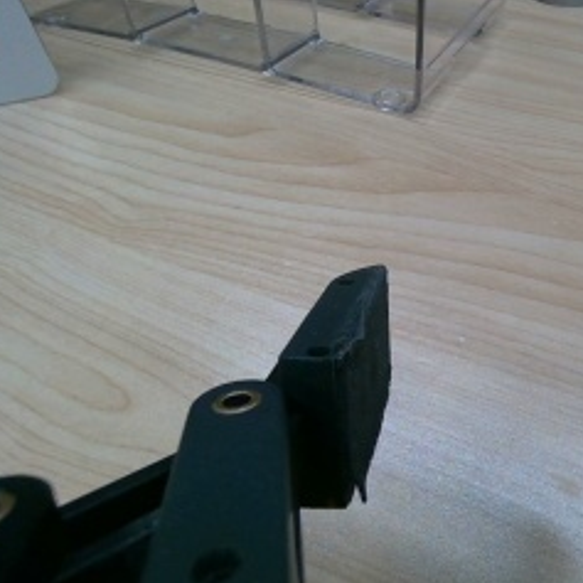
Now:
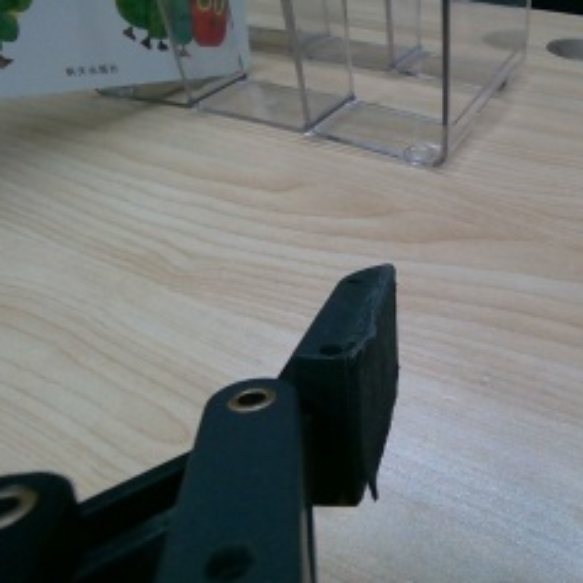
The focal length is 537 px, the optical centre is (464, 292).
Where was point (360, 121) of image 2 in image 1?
[325, 63]
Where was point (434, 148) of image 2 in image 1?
[406, 94]
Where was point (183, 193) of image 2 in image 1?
[125, 135]
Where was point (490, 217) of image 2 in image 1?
[466, 168]
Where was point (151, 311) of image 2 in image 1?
[87, 264]
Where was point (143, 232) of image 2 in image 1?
[79, 177]
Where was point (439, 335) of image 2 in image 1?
[411, 293]
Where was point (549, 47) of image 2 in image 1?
out of view
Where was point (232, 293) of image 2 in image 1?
[181, 246]
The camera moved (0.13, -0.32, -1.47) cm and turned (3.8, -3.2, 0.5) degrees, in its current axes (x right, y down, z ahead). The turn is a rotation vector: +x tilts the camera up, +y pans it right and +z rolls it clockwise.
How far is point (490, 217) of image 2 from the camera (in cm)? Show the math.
Same point in image 1: (466, 168)
Lens distortion: small
Corrected for the turn = (466, 168) rotated by (-3.8, 3.2, -0.5) degrees = (495, 205)
Shift in y = 205 - 217 = -12 px
Pixels from centre = 205 - 292 = -87 px
Depth = (focal length · move down - pixels from centre · move ahead) / shift = (537 · (-0.32) - (-87) · (-1.47)) / (-12) = (-171.84 - 127.89) / (-12) = -299.73 / (-12) = 25.0 cm
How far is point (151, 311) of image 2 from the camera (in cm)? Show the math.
Same point in image 1: (87, 264)
Lens distortion: small
Corrected for the turn = (87, 264) rotated by (-3.8, 3.2, -0.5) degrees = (130, 303)
Shift in x = 130 - 151 = -21 px
Pixels from centre = 130 - 464 = -334 px
Depth = (focal length · move right - pixels from centre · move ahead) / shift = (537 · 0.13 - (-334) · (-1.47)) / (-21) = (69.81 - 490.98) / (-21) = -421.17 / (-21) = 20.1 cm
